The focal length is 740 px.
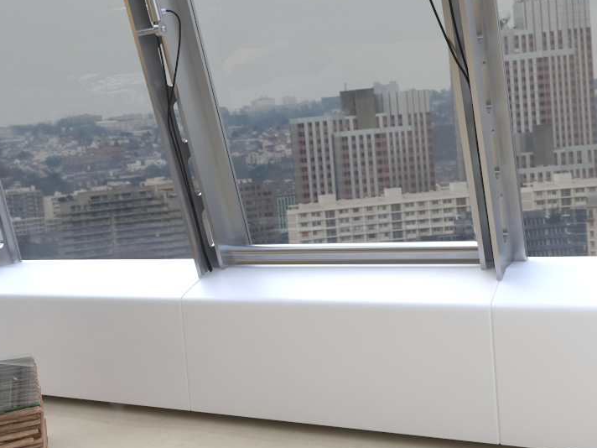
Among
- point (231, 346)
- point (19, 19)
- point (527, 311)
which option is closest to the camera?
point (527, 311)

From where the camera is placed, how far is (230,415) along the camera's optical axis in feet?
12.6

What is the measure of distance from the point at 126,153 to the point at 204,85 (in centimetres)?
74

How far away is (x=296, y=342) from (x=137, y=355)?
37.5 inches

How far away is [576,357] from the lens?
2938 mm

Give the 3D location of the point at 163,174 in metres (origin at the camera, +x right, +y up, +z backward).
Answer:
(-0.76, 0.28, -4.16)

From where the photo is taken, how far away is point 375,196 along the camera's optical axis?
3673mm

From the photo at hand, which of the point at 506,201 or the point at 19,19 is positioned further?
the point at 19,19

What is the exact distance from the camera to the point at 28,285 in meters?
4.35

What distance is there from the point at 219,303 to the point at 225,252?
0.40 meters

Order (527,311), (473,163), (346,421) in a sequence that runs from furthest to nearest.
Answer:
(346,421) → (473,163) → (527,311)

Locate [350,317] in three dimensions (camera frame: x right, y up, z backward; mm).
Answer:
(233, -416, -3343)

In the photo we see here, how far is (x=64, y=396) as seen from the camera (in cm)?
419

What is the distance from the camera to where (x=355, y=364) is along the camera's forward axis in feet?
11.0

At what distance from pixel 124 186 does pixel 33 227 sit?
2.85ft

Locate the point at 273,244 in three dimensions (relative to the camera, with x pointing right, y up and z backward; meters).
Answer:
(-0.13, -0.11, -3.88)

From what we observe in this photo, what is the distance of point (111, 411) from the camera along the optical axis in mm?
4055

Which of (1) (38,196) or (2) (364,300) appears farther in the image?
(1) (38,196)

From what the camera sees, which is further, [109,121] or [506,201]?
[109,121]

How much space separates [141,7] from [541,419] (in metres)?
2.54

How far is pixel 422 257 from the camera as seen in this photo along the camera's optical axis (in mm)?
3515

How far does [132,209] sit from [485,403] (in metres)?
2.29

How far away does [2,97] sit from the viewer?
4427 millimetres
